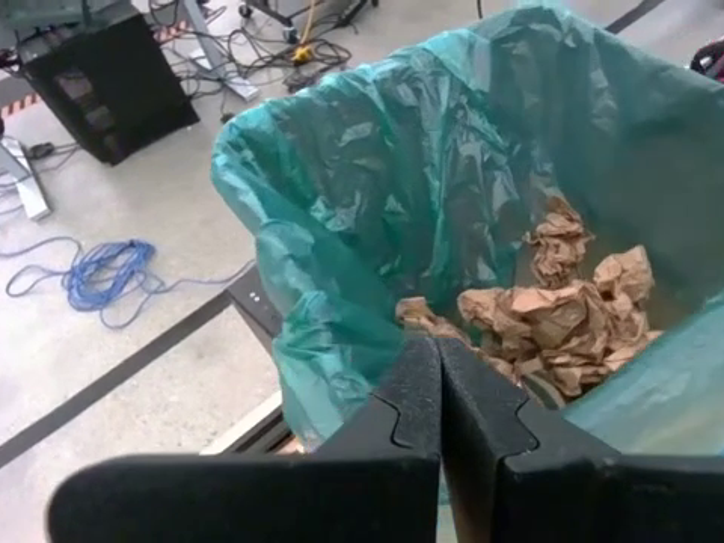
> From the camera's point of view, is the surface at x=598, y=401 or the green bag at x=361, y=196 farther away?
The green bag at x=361, y=196.
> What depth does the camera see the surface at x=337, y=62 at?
2.334 metres.
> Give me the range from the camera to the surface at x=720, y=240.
0.211 metres.
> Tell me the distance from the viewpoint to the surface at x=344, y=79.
0.239 metres.
